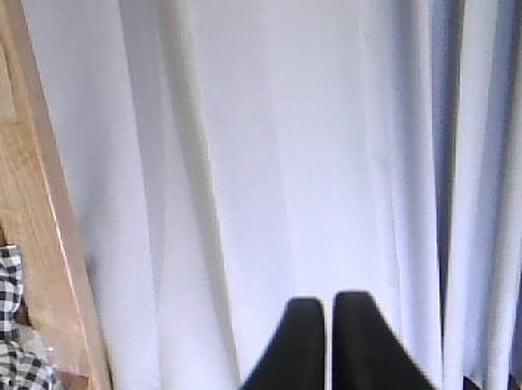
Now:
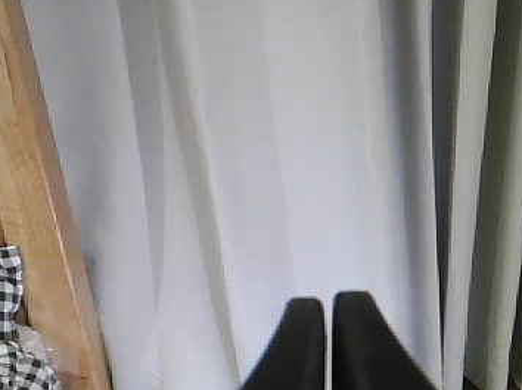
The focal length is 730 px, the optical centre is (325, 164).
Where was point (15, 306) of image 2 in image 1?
[15, 306]
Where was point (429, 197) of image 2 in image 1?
[430, 198]
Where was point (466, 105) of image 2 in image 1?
[467, 105]
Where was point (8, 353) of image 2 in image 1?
[8, 353]
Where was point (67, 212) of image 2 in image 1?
[67, 212]
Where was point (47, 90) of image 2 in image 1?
[48, 89]
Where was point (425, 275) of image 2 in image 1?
[425, 276]
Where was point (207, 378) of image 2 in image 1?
[207, 378]
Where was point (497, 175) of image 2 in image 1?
[498, 176]
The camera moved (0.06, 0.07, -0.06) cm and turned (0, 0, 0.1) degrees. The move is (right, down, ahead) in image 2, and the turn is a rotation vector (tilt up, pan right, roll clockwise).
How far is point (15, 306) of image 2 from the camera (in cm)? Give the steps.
Same point in image 1: (15, 306)
Lens distortion: small
Corrected for the turn = (15, 306) rotated by (0, 0, -0.1) degrees = (15, 307)
Shift in y = 307 - 306 = 1 px, too small to triangulate
Depth by eye ≈ 81.1 cm
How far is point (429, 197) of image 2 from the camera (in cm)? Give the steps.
Same point in image 1: (430, 198)
Lens distortion: small
Corrected for the turn = (430, 198) rotated by (0, 0, -0.1) degrees = (430, 198)
Shift in x = 430 - 429 = 1 px, too small to triangulate
Depth by eye ≈ 106.4 cm
